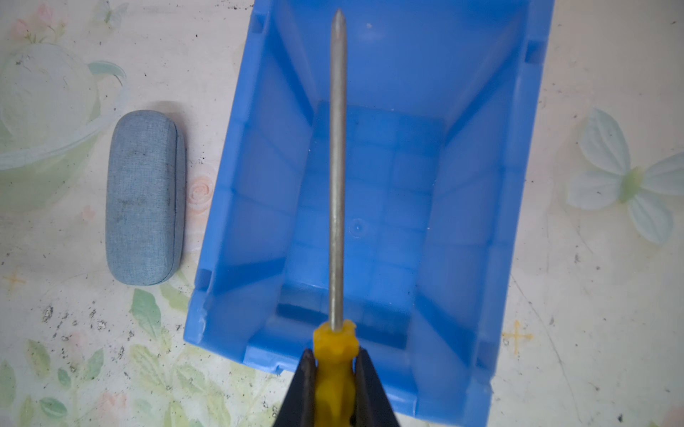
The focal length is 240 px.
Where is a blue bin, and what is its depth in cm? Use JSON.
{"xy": [445, 59], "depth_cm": 16.2}
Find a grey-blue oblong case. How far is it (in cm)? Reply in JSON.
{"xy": [146, 178], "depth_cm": 22.5}
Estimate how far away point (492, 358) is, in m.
0.11
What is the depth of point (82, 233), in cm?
27.1
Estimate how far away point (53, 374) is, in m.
0.26
